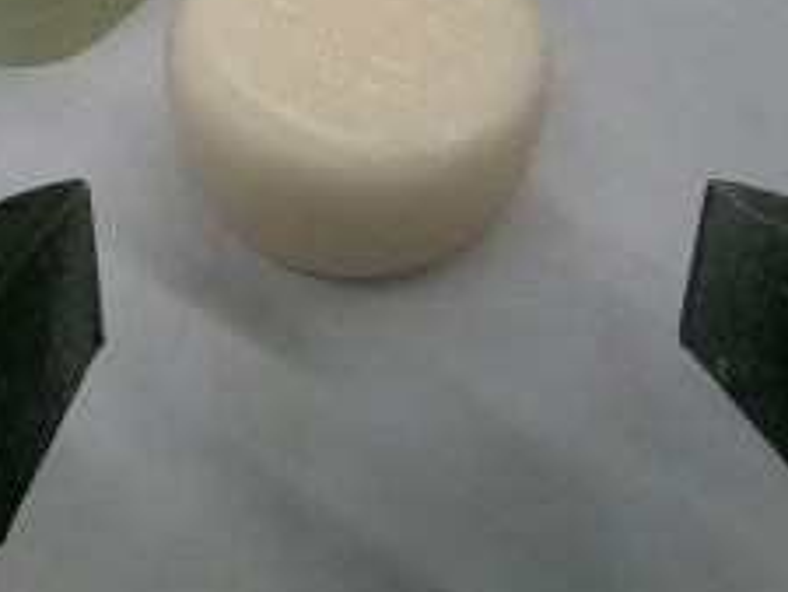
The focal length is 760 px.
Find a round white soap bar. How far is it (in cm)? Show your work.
Location: (362, 64)
Edges: (169, 91), (544, 91)
Size in pixels = 544 - 169 = 375 px
Actual size ~ 5.9 cm
Depth = focal length * actual size / size in pixels = 760 * 5.9 / 375 = 12.0 cm
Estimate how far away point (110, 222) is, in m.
0.14
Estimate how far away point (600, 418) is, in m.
0.13
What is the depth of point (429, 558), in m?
0.12
